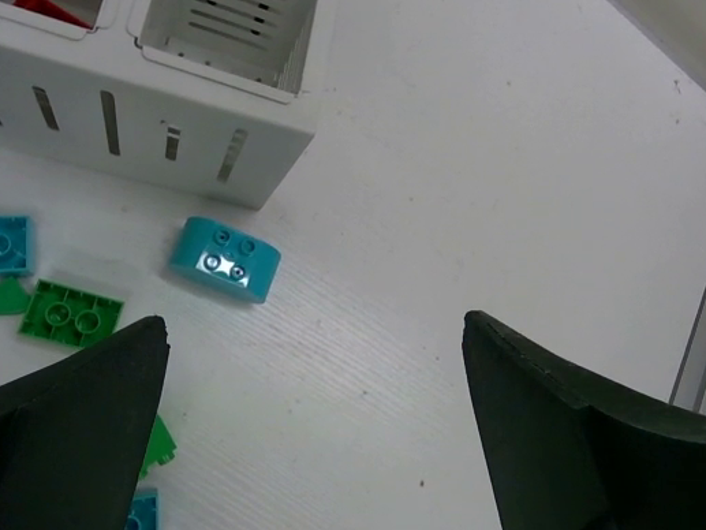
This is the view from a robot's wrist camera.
Query: Farther one, pixel (355, 331) or pixel (48, 180)?
Options: pixel (355, 331) | pixel (48, 180)
Result: pixel (355, 331)
Query: Farther one, pixel (198, 280) or pixel (593, 328)?
Options: pixel (198, 280) | pixel (593, 328)
Result: pixel (593, 328)
Query: Farther one, pixel (346, 245) or pixel (574, 406)?
Options: pixel (574, 406) | pixel (346, 245)
Result: pixel (346, 245)
Query: Let me know the depth of pixel (231, 301).
Options: 6.8 inches | 27.4 inches | 3.4 inches | 13.7 inches
Result: 13.7 inches
Query: Could you tell me how far apart pixel (48, 180) and pixel (355, 331) really are?
Options: 5.8 inches | 8.6 inches
Result: 8.6 inches
Query: How far would I have to move to get from pixel (574, 406) to pixel (593, 328) in a straight line?
Options: 15.9 inches | 10.1 inches | 6.4 inches | 25.2 inches
Result: 15.9 inches
Query: I want to know how far pixel (198, 280) is from pixel (346, 245).
Options: 4.2 inches | 2.4 inches | 7.6 inches | 13.7 inches
Result: 4.2 inches
